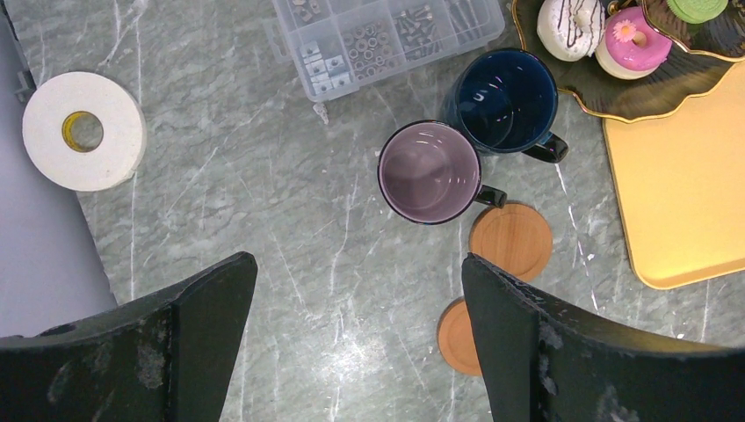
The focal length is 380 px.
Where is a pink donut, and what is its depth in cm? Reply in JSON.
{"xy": [640, 59], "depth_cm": 36.8}
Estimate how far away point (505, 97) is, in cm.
39.3
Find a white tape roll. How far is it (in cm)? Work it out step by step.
Position in the image: (75, 94)
Endpoints: (84, 72), (84, 191)
Apparent span = 191 - 72 = 119 px
Real span ≈ 12.1 cm
Depth = focal length × real span / apparent span = 380 × 12.1 / 119 = 38.6 cm
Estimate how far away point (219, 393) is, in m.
0.115
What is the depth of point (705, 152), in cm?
41.3
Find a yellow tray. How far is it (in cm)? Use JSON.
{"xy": [676, 154], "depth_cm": 41.2}
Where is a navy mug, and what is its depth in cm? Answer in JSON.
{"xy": [500, 103], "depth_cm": 39.8}
